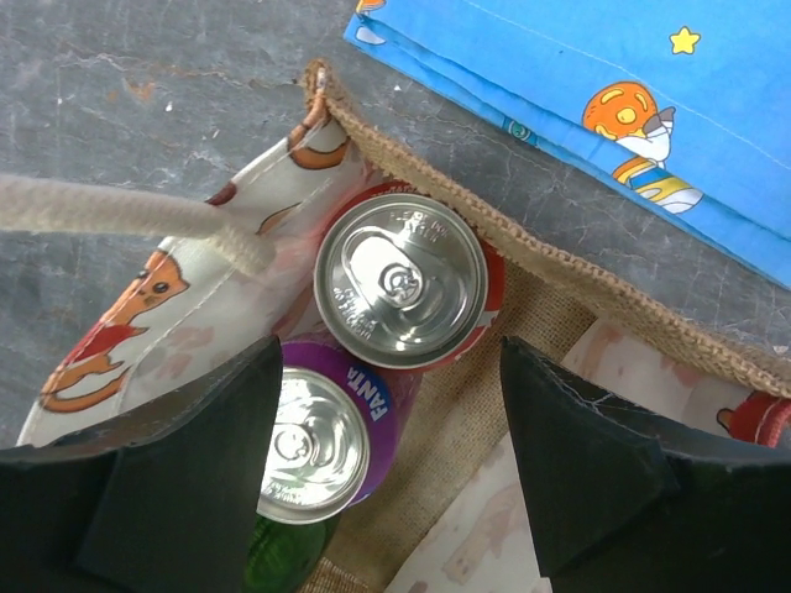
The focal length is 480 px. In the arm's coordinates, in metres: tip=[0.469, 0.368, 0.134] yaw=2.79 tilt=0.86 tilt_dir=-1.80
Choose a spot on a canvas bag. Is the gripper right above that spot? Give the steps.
Canvas bag: pixel (287, 194)
Spot straight below the gripper: (390, 351)
Offset right in the image ≈ -0.024 m
Offset up in the image ≈ 0.046 m
Image right, in the arm's axes = (cos(yaw), sin(yaw)) = (cos(2.79), sin(2.79)) = (-0.939, 0.344)
Image up, in the arm's axes = (-sin(yaw), cos(yaw)) = (-0.344, -0.939)
Move = offset right × image right + offset up × image up = -0.024 × (-0.939, 0.344) + 0.046 × (-0.344, -0.939) = (0.007, -0.051) m
New position = tip + move = (0.469, 0.368) + (0.007, -0.051) = (0.476, 0.317) m
Length of the move = √(0.007² + (-0.051)²) = 0.051 m
Lined up (within 0.02 m)? 0.051 ≥ 0.02, so no
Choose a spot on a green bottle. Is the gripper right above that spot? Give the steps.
Green bottle: pixel (284, 556)
Spot straight below the gripper: (390, 351)
Offset right in the image ≈ -0.046 m
Offset up in the image ≈ -0.085 m
Image right, in the arm's axes = (cos(yaw), sin(yaw)) = (cos(2.79), sin(2.79)) = (-0.939, 0.344)
Image up, in the arm's axes = (-sin(yaw), cos(yaw)) = (-0.344, -0.939)
Move = offset right × image right + offset up × image up = -0.046 × (-0.939, 0.344) + (-0.085) × (-0.344, -0.939) = (0.072, 0.064) m
New position = tip + move = (0.469, 0.368) + (0.072, 0.064) = (0.541, 0.432) m
Length of the move = √(0.072² + 0.064²) = 0.096 m
Lined up (within 0.02 m)? 0.096 ≥ 0.02, so no
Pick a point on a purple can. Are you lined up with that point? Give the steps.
Purple can: pixel (344, 408)
Spot straight below the gripper: (390, 351)
Offset right in the image ≈ -0.016 m
Offset up in the image ≈ -0.018 m
Image right, in the arm's axes = (cos(yaw), sin(yaw)) = (cos(2.79), sin(2.79)) = (-0.939, 0.344)
Image up, in the arm's axes = (-sin(yaw), cos(yaw)) = (-0.344, -0.939)
Move = offset right × image right + offset up × image up = -0.016 × (-0.939, 0.344) + (-0.018) × (-0.344, -0.939) = (0.021, 0.011) m
New position = tip + move = (0.469, 0.368) + (0.021, 0.011) = (0.490, 0.379) m
Length of the move = √(0.021² + 0.011²) = 0.024 m
Lined up (within 0.02 m)? 0.024 ≥ 0.02, so no
